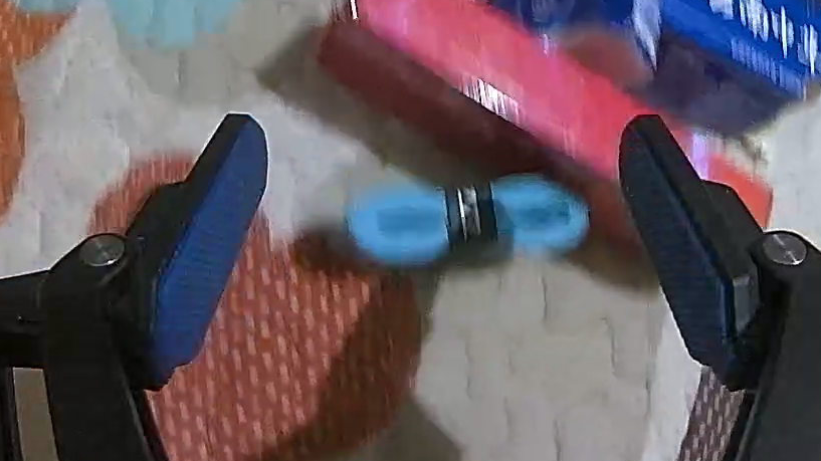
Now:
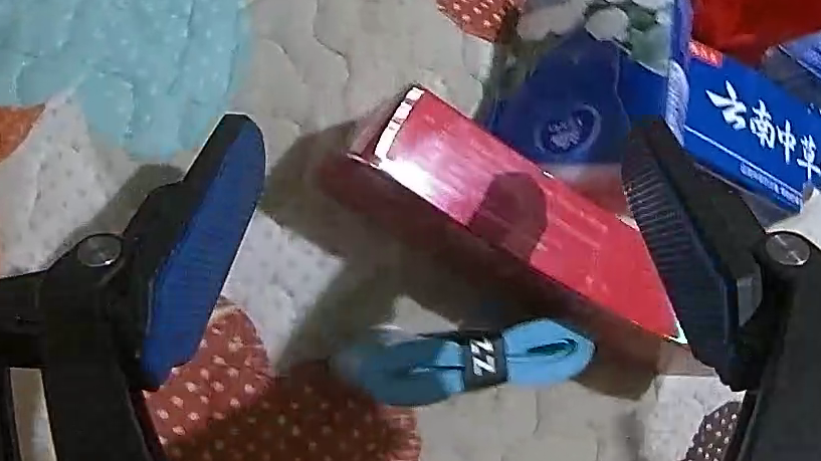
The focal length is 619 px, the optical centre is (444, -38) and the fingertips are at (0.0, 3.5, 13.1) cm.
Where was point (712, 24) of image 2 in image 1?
out of view
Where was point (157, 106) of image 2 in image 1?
[174, 2]
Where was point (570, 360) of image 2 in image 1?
[566, 227]
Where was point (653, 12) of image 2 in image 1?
out of view
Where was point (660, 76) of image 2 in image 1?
out of view
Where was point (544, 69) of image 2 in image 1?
out of view
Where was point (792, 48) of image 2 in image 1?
out of view
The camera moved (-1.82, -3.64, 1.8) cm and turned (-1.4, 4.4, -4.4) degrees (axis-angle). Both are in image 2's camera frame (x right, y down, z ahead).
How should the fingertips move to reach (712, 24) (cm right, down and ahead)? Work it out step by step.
Match in image 1: out of view, so can't triangulate
Depth by eye ≈ 19.8 cm
Right of the camera ≈ 9.2 cm
Down from the camera ≈ 2.1 cm
Offset = (right, down, depth) − fingertips = (9.2, 2.1, 19.8) − (0.0, 3.5, 13.1) = (9.2, -1.4, 6.7) cm
Between the fingers? no
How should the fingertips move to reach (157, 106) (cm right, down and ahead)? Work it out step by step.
Match in image 1: (174, 2)
Lens distortion: too large to triangulate
Depth by eye ≈ 14.7 cm
Right of the camera ≈ -7.6 cm
Down from the camera ≈ 3.8 cm
Offset = (right, down, depth) − fingertips = (-7.6, 3.8, 14.7) − (0.0, 3.5, 13.1) = (-7.6, 0.3, 1.6) cm
Between the fingers? no
